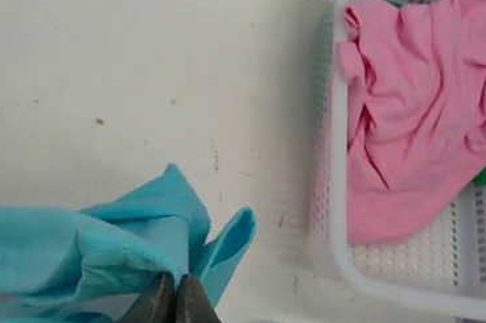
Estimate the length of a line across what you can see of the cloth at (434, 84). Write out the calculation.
True size ~ 20.4 cm
Opposite edges: (430, 4), (442, 209)
Size in pixels = sqrt((442 - 430)**2 + (209 - 4)**2) = 205 px
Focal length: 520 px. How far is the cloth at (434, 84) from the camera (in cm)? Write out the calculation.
Distance from the camera = focal length * true size / size in pixels = 520 * 20.4 / 205 = 51.7 cm
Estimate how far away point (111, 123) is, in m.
0.46
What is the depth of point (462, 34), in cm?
50.3
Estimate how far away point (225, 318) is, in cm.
45.0
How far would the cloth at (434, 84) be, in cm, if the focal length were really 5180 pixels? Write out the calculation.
Distance from the camera = focal length * true size / size in pixels = 5180 * 20.4 / 205 = 515.5 cm
